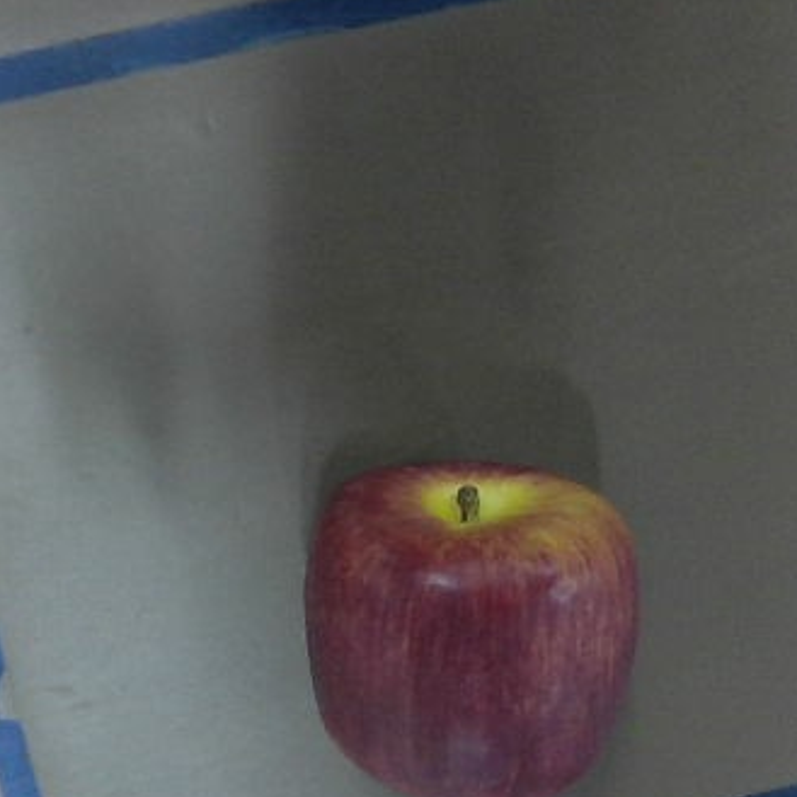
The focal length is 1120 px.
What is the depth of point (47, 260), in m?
0.271
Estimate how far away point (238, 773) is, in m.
0.312
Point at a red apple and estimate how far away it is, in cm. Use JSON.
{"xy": [473, 585], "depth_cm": 22.7}
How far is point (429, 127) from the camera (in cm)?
26.8
